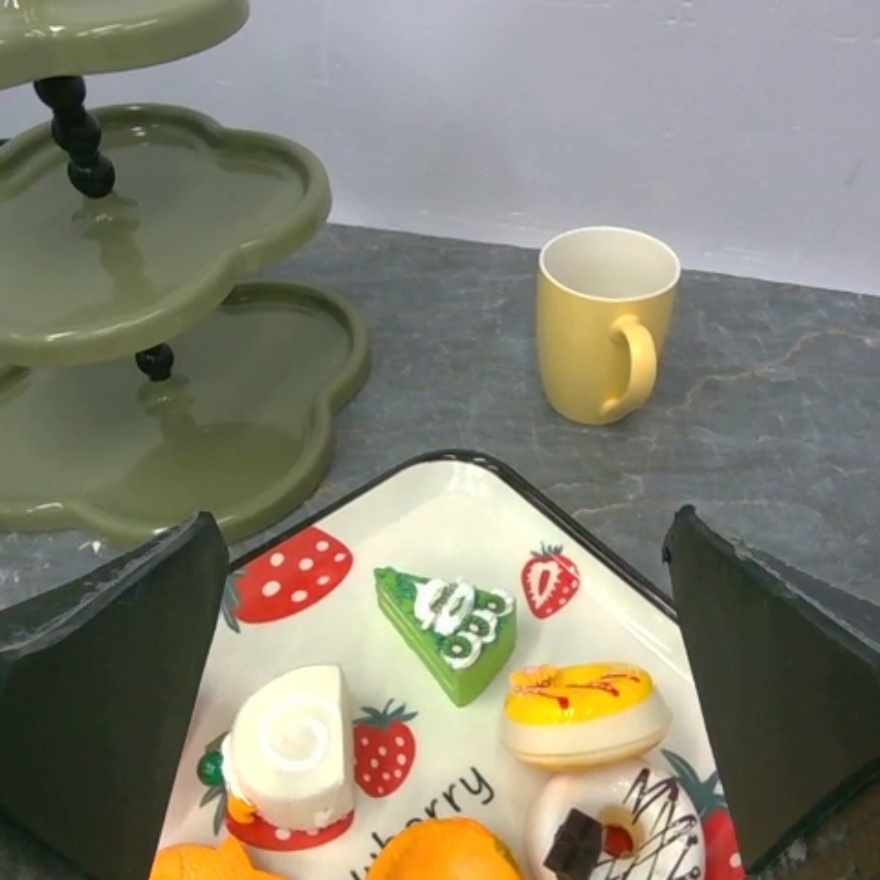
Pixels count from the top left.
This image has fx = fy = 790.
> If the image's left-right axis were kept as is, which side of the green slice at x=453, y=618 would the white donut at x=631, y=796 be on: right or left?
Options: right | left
right
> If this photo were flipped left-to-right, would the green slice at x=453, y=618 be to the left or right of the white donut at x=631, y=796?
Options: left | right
right
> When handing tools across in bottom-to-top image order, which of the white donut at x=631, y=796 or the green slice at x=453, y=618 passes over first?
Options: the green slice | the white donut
the white donut
